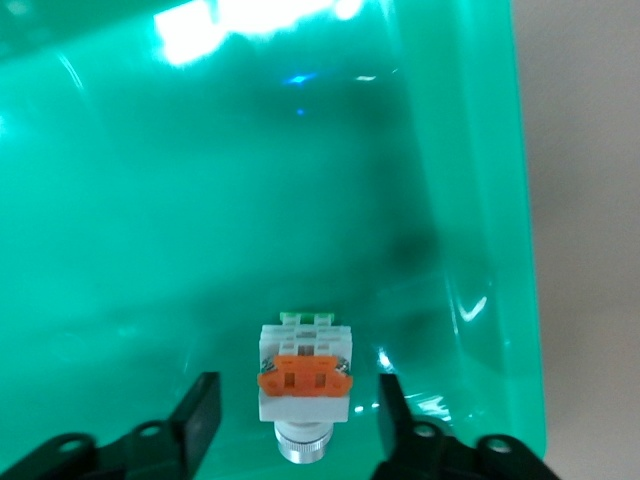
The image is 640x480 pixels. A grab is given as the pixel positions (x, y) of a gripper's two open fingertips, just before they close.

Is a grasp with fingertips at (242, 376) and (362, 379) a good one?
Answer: Yes

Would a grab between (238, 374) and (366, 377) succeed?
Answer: Yes

